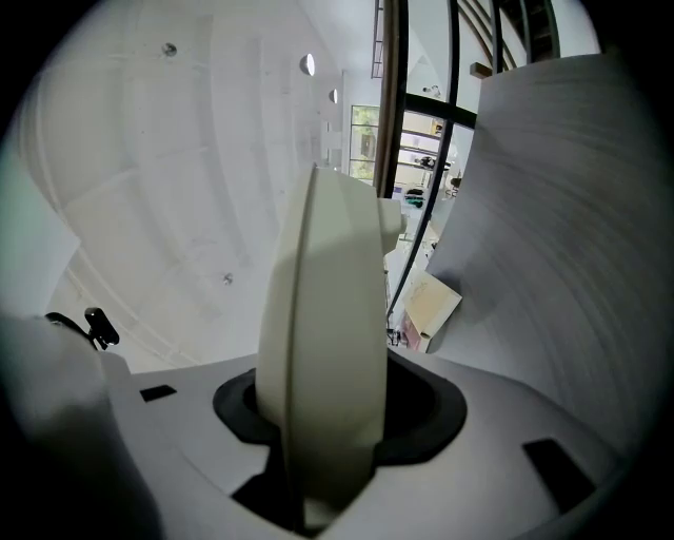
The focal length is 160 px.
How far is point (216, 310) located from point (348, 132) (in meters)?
6.943

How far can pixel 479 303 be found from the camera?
0.305 metres

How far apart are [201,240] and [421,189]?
8.215 meters

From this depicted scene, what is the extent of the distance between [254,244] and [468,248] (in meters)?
4.345

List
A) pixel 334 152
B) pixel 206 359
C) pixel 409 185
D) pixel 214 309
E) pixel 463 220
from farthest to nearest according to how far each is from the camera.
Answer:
1. pixel 409 185
2. pixel 334 152
3. pixel 214 309
4. pixel 206 359
5. pixel 463 220

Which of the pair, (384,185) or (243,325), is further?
(243,325)

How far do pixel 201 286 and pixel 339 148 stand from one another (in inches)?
249.36

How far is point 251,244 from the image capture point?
372.7cm

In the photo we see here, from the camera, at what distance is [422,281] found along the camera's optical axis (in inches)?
20.79

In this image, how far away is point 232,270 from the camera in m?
3.145

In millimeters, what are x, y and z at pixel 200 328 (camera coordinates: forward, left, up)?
(2254, 2516, -1078)

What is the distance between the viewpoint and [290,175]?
4.641 m

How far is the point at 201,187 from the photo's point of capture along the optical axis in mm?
2067

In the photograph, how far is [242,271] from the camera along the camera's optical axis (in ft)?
11.471

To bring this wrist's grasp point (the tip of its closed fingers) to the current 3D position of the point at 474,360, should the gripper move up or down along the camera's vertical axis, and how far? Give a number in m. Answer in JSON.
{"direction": "down", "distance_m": 0.163}

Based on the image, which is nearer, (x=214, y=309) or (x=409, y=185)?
(x=214, y=309)

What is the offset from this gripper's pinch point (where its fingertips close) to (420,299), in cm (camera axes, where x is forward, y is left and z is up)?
(38.6, -28.2, -4.6)

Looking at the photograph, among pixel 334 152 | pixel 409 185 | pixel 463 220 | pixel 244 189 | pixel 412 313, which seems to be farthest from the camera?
pixel 409 185

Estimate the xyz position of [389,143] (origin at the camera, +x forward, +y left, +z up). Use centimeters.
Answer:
(43.8, -16.9, 42.1)

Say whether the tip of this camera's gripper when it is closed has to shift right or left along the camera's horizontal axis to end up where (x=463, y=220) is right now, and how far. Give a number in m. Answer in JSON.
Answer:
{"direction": "right", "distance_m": 0.385}

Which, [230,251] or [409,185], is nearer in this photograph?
[230,251]

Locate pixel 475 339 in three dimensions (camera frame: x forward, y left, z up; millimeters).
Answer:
(294, -330, -168)

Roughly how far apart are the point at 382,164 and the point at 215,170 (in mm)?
3366

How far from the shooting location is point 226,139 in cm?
221.4

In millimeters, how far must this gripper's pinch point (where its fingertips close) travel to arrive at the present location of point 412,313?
485

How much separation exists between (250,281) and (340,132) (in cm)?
599.1

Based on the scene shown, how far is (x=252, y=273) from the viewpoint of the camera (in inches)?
150.49
